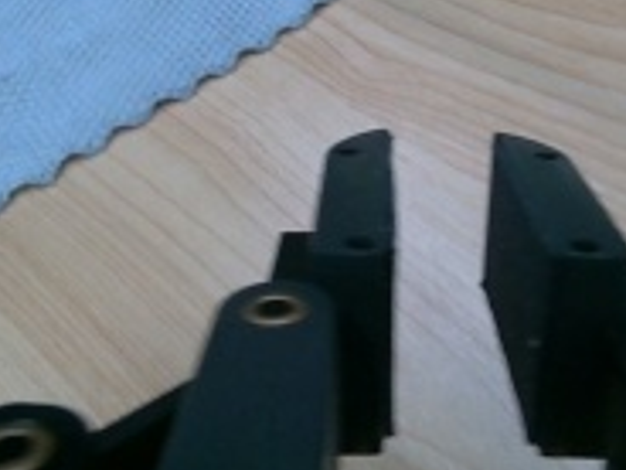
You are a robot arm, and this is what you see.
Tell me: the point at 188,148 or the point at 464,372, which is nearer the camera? the point at 464,372
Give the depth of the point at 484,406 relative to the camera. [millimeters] ~137 millimetres
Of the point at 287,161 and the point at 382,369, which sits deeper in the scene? the point at 287,161
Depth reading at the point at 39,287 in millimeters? ~163 millimetres
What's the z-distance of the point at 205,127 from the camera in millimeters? ~185 millimetres
